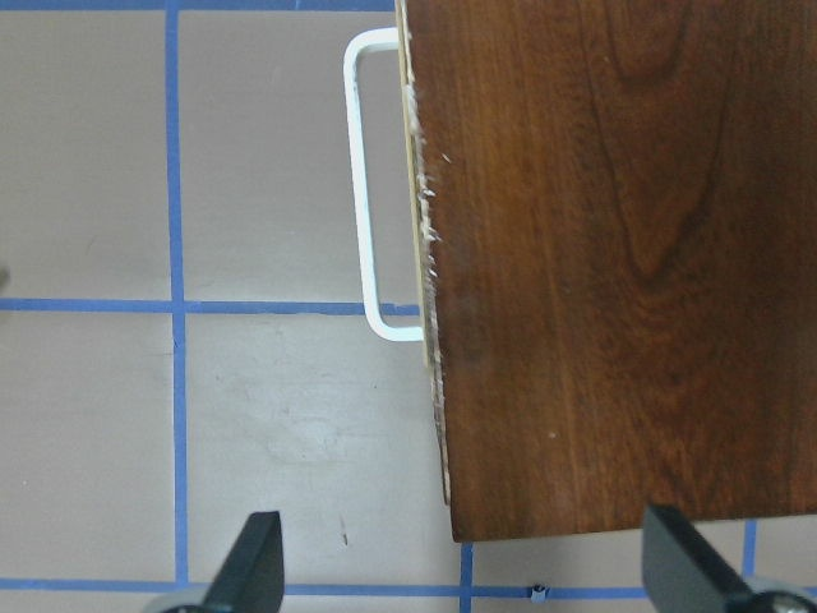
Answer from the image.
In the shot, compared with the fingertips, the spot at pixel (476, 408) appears higher.
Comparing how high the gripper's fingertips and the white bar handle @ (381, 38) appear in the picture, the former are lower.
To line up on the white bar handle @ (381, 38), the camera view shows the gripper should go up.
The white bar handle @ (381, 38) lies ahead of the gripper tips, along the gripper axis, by 18.1 centimetres.
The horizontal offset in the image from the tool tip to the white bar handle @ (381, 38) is 2.9 centimetres to the left.
